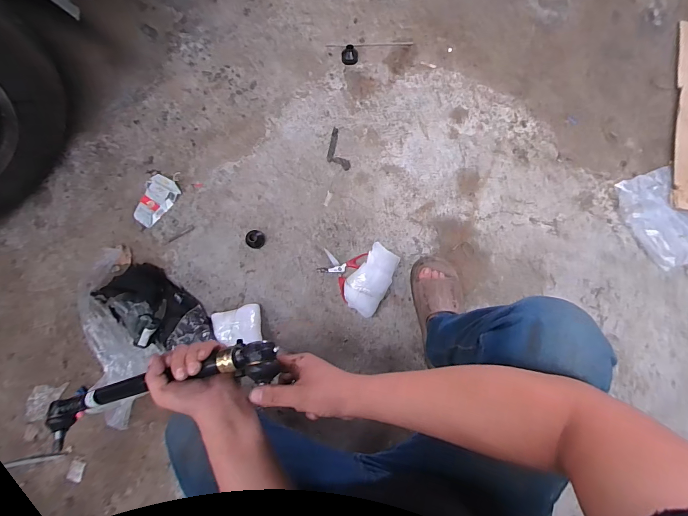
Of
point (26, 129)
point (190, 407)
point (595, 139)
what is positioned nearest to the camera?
point (190, 407)

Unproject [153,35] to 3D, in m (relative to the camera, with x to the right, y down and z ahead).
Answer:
(-0.514, -0.600, 0.970)

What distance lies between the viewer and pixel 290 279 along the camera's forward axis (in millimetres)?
863

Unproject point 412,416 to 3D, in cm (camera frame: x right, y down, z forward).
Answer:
(7.7, 17.7, 40.2)

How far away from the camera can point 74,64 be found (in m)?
0.82

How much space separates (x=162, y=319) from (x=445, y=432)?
61.5cm

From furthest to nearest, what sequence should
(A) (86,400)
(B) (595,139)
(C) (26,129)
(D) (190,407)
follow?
1. (B) (595,139)
2. (C) (26,129)
3. (A) (86,400)
4. (D) (190,407)

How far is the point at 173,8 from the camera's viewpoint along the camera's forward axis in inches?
38.06

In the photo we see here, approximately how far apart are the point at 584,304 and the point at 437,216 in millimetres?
408

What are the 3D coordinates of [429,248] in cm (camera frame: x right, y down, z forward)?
(20.9, -2.3, 87.5)

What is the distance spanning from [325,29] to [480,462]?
1.04 m

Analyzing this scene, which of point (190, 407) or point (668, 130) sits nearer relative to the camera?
point (190, 407)

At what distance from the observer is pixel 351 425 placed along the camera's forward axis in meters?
0.82

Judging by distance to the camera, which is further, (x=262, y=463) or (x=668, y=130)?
(x=668, y=130)

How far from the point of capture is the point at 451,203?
88.8 cm

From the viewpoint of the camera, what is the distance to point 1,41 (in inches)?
27.41

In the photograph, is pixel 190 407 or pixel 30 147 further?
pixel 30 147

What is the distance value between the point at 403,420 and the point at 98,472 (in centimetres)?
78.4

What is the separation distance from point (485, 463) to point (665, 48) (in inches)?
45.58

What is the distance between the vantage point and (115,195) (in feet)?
2.79

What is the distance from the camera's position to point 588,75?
0.95 metres

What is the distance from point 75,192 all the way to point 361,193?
0.68 metres

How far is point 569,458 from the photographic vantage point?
29.7cm
